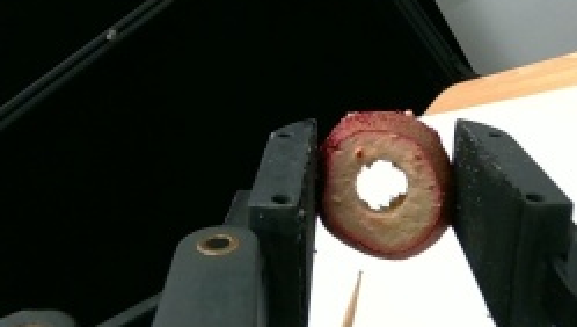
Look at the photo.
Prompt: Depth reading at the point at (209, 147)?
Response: About 1.47 metres.

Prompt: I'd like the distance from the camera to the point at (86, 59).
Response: About 1.33 metres.

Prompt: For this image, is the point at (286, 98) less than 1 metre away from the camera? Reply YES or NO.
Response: NO.

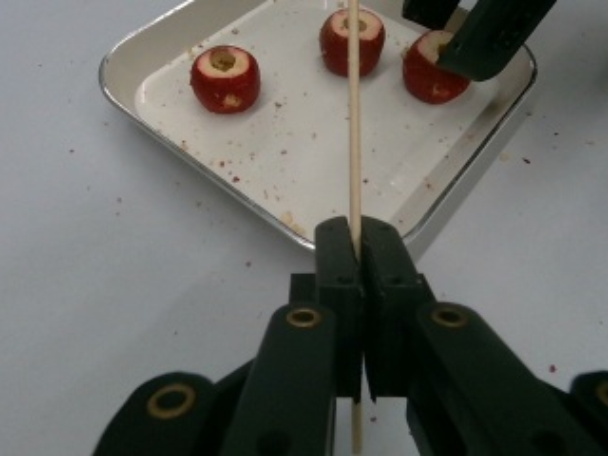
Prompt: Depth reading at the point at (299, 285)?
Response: About 0.08 metres.

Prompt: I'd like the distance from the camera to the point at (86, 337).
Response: About 0.13 metres.

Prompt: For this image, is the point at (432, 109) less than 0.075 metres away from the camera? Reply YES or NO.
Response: NO.

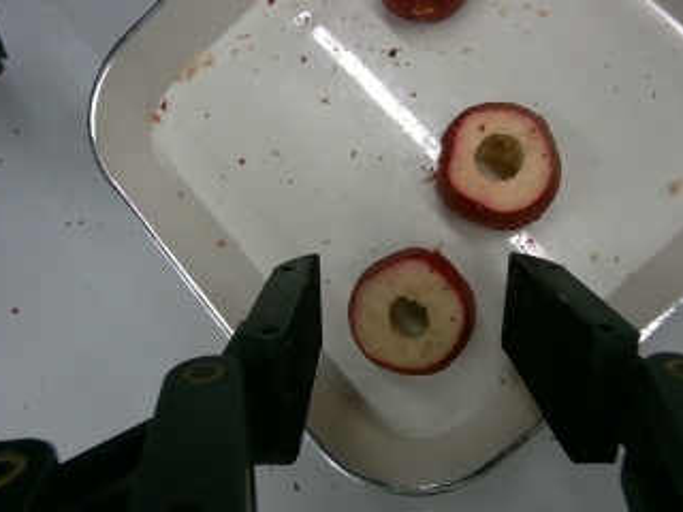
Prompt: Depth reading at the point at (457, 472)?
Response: About 0.10 metres.

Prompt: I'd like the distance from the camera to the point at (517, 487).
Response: About 0.12 metres.

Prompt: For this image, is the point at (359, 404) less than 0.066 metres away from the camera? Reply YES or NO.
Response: NO.

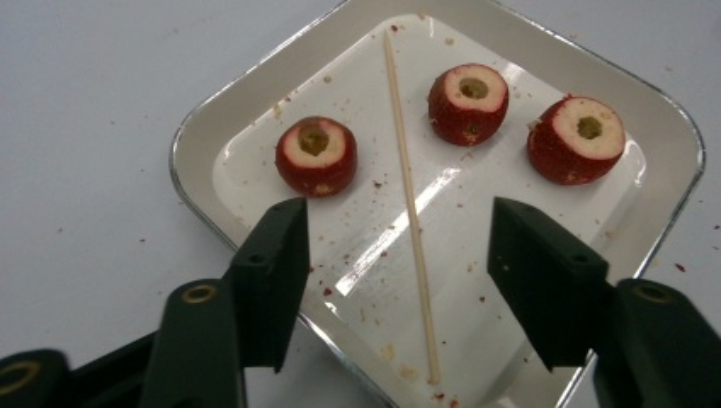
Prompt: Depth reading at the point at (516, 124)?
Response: About 0.15 metres.

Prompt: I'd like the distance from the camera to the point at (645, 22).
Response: About 0.18 metres.

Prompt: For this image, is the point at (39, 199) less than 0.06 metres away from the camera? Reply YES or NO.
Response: NO.

